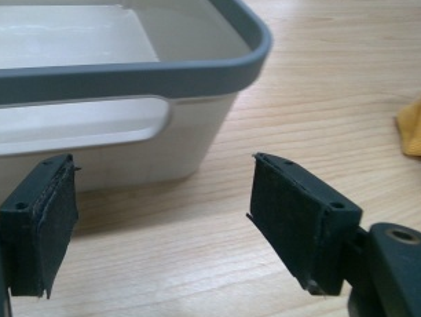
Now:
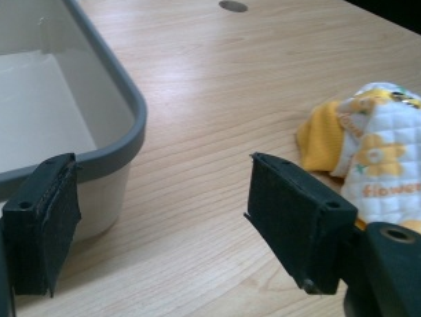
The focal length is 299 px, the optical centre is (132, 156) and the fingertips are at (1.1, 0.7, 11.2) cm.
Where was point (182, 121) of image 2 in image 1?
[266, 88]
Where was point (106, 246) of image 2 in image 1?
[186, 192]
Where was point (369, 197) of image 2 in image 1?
out of view
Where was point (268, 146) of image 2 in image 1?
[363, 125]
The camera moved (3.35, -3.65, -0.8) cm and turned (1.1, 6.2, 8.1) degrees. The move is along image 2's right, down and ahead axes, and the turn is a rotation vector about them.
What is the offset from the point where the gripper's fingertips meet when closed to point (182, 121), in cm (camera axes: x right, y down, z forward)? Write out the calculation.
In image 1: (266, 88)
Lens distortion: small
Without the rotation = (266, 88) rotated by (-1.1, -6.2, -8.1) degrees = (219, 81)
Shift in y = 81 - 121 = -40 px
Pixels from centre = 81 - 156 = -75 px
Depth = (focal length * move down - pixels from centre * move ahead) / shift = (299 * (-3.65) - (-75) * (-0.8)) / (-40) = (-1091.35 - 60) / (-40) = -1151.35 / (-40) = 28.8 cm
Right of the camera = (x - centre x) * depth / focal length = (182 - 132) * 28.8 / 299 = 4.8 cm
Down from the camera = (y - centre y) * depth / focal length = (121 - 156) * 28.8 / 299 = -3.4 cm
Offset = (right, down, depth) - fingertips = (4.8, -3.4, 28.8) - (1.1, 0.7, 11.2) = (3.7, -4.1, 17.6) cm
Between the fingers? no
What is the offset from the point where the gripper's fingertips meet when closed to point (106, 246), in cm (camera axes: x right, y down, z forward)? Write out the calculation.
In image 1: (186, 192)
Lens distortion: small
Without the rotation = (186, 192) rotated by (-1.1, -6.2, -8.1) degrees = (158, 192)
Shift in y = 192 - 246 = -54 px
Pixels from centre = 192 - 156 = 36 px
Depth = (focal length * move down - pixels from centre * move ahead) / shift = (299 * (-3.65) - 36 * (-0.8)) / (-54) = (-1091.35 - (-28.8)) / (-54) = -1062.55 / (-54) = 19.7 cm
Right of the camera = (x - centre x) * depth / focal length = (106 - 132) * 19.7 / 299 = -1.7 cm
Down from the camera = (y - centre y) * depth / focal length = (246 - 156) * 19.7 / 299 = 5.9 cm
Offset = (right, down, depth) - fingertips = (-1.7, 5.9, 19.7) - (1.1, 0.7, 11.2) = (-2.8, 5.2, 8.5) cm
Between the fingers? no
